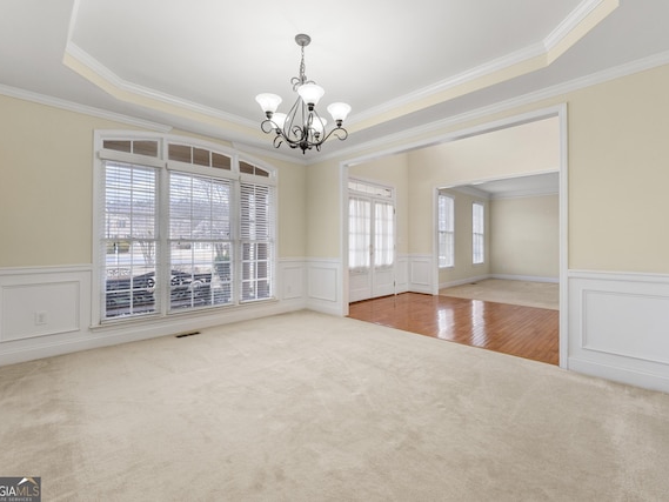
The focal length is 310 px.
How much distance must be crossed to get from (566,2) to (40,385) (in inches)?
202

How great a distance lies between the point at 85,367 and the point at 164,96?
306 cm

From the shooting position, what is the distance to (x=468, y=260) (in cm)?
927

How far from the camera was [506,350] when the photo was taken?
11.3ft

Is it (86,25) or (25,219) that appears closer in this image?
(86,25)

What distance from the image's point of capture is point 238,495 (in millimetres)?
1497

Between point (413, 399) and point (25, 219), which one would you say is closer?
point (413, 399)

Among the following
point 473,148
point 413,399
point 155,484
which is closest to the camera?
point 155,484

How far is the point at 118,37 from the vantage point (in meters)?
2.73

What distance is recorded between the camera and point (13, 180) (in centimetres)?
323

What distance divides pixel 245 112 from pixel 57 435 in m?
3.81

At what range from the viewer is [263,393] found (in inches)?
99.6

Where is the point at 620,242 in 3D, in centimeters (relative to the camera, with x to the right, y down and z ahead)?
(252, -7, 270)

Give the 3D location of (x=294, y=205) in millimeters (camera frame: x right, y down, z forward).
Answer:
(-715, -827, 5680)

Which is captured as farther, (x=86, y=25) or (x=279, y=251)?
(x=279, y=251)

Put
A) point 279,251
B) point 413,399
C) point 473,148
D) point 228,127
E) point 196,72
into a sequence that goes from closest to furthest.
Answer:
point 413,399 → point 196,72 → point 228,127 → point 279,251 → point 473,148

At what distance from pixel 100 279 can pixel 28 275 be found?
0.60 m

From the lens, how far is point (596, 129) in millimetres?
2820

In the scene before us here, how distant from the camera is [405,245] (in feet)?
25.1

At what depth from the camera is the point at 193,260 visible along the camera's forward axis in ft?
14.5

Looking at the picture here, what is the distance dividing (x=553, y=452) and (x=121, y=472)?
93.3 inches

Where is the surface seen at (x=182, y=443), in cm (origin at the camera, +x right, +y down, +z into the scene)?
(-90, 115, 189)

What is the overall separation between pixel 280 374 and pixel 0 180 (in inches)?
131
